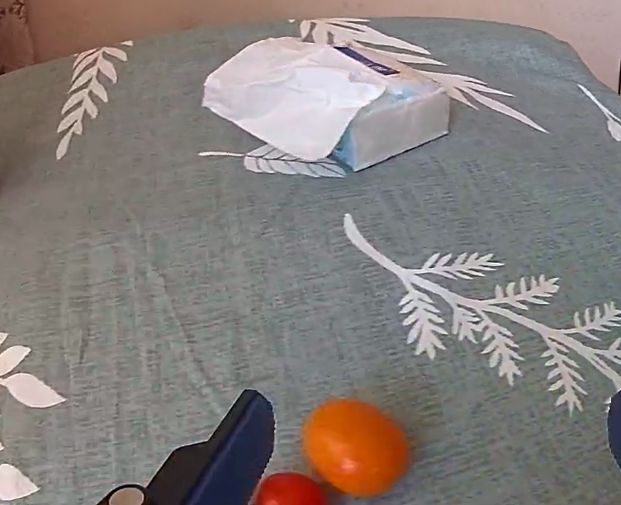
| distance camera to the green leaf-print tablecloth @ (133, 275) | 0.29 metres. |
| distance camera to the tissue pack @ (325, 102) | 0.32 metres. |
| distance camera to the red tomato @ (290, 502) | 0.17 metres. |
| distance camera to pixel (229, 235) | 0.30 metres. |
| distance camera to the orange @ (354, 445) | 0.18 metres. |
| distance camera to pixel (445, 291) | 0.26 metres. |
